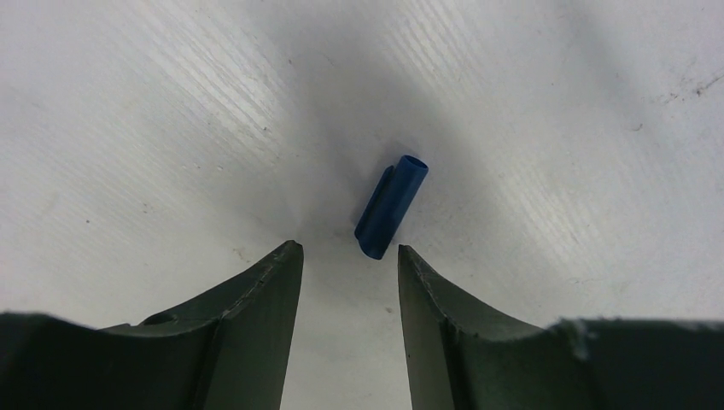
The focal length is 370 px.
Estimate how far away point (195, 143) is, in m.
0.137
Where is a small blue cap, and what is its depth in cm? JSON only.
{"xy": [391, 207], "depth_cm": 14.2}
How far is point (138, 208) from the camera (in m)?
0.150
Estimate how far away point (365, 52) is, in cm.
12.3
